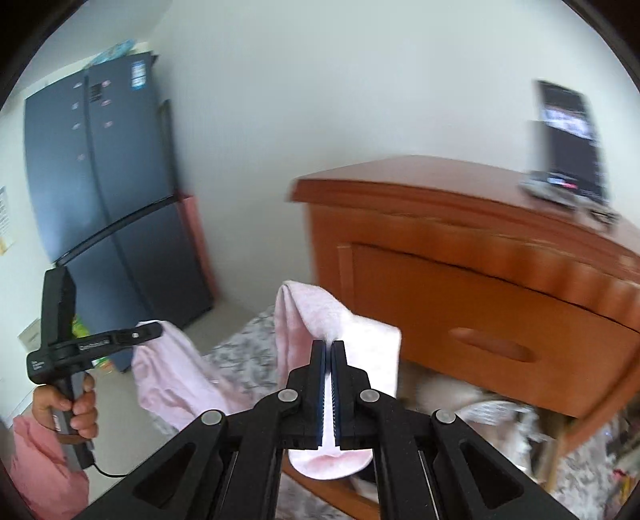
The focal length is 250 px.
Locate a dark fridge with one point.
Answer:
[107, 192]

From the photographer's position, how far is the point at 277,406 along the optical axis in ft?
0.234

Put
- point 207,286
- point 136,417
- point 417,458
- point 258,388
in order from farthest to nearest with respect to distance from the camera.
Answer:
point 207,286 > point 136,417 > point 258,388 > point 417,458

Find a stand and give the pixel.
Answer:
(559, 192)

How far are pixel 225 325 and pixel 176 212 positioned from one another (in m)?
0.765

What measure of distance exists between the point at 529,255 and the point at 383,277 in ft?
0.509

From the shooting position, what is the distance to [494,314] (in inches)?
7.65

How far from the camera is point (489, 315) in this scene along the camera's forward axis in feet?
0.650

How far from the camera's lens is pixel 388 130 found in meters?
0.504

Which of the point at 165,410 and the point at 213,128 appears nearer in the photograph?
the point at 165,410

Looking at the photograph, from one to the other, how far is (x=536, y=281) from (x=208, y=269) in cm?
176.2

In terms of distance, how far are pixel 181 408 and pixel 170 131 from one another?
1.593 m

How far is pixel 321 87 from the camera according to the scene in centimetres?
52.9

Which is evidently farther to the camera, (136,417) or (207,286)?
(207,286)

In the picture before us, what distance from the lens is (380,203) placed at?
0.191m

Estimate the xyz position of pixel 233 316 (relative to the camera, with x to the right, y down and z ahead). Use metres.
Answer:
(-0.601, 0.224, 1.533)

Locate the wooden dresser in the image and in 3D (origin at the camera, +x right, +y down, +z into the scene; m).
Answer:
(480, 288), at (0.143, 0.006, 0.194)

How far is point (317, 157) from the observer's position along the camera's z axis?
67.1 cm

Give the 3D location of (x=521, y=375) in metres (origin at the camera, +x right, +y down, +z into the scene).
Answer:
(0.220, 0.105, 0.195)

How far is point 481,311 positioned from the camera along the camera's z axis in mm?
203
